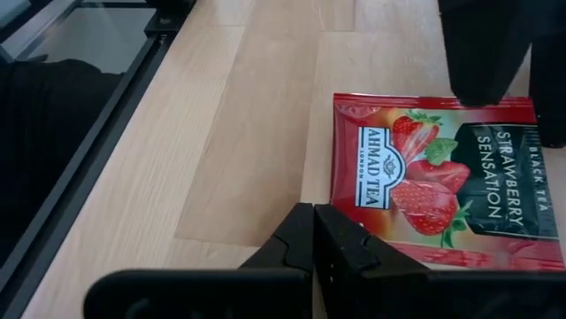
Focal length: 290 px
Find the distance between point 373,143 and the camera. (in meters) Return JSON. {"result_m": 0.126}
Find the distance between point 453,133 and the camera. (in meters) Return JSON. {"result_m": 0.125}
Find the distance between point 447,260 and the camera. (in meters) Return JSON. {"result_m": 0.104}
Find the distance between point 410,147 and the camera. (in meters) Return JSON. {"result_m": 0.123}
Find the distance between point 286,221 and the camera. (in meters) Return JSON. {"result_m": 0.087}
